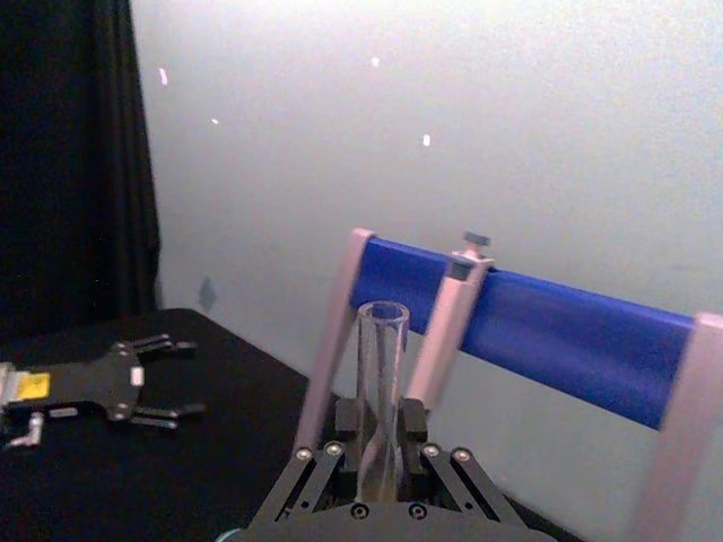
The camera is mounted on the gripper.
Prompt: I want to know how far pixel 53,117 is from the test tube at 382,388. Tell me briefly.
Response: The distance separating pixel 53,117 and the test tube at 382,388 is roughly 38.5 inches.

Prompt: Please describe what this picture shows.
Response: A gripper in the foreground holds a clear tube upright in front of a pale frame with a blue panel, while another gripper is visible over a dark surface to the left.

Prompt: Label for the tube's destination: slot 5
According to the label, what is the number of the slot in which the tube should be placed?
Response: The tube should be placed in slot 5.

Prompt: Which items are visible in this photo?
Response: A transparent tube, two grippers, a frame with a wide panel, a dark table, a curtain and a pale wall are visible.

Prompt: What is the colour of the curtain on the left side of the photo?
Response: Black

